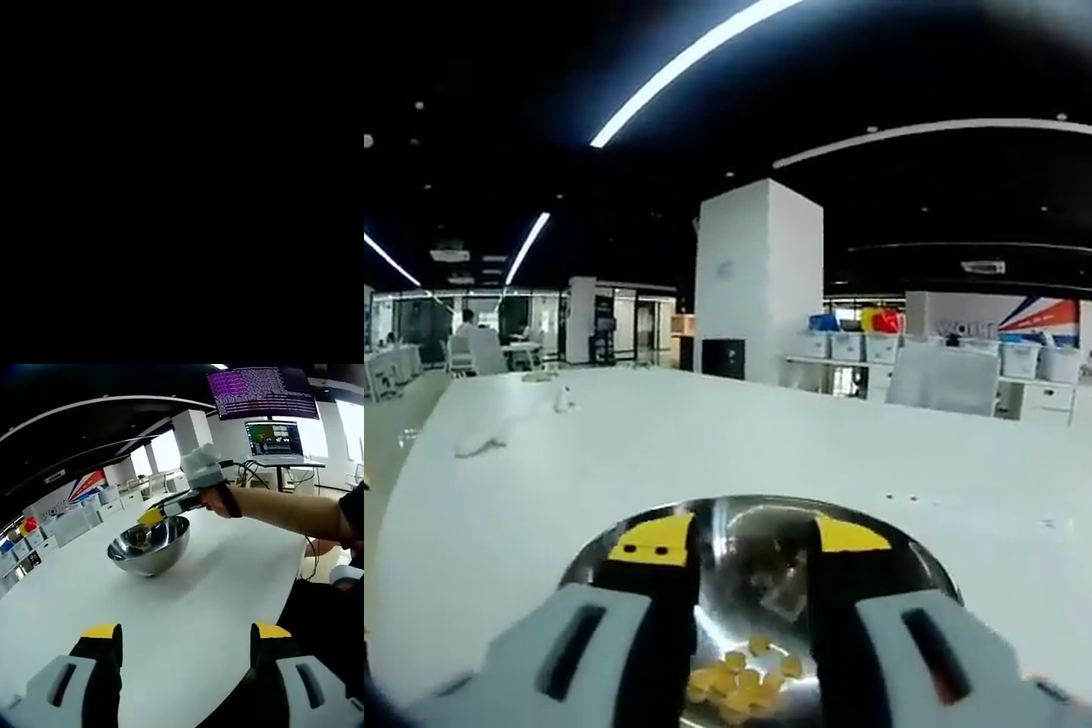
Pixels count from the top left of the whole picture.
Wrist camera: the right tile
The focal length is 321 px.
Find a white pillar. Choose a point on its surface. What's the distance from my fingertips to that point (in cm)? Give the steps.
Where the fingertips would meet: at (780, 495), depth ≈ 12.8 cm
White pillar: at (759, 281), depth ≈ 293.1 cm
Forward = object depth − fingertip depth = 293.1 − 12.8 = 280.3 cm
Right of the fingertips ≈ 4.1 cm
Down from the fingertips ≈ -84.5 cm
Distance = √(forward² + right² + down²) = √(280.3² + 4.1² + (-84.5)²) = 292.8 cm
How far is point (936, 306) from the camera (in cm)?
759.5
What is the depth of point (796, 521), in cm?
19.2
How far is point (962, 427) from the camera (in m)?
0.68
